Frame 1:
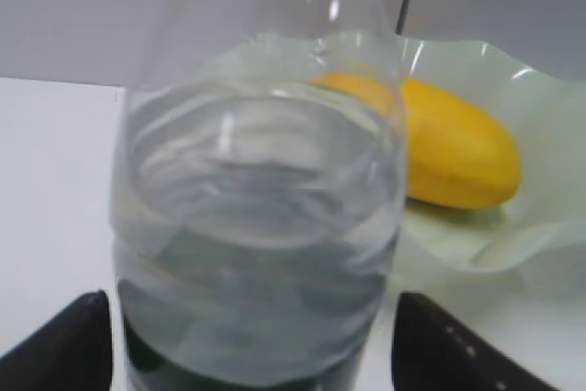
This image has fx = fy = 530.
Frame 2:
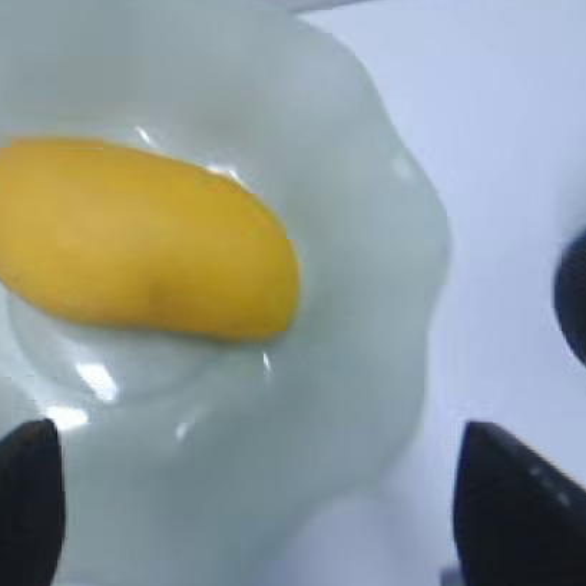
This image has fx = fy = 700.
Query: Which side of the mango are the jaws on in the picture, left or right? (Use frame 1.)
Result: left
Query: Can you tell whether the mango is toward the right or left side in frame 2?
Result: left
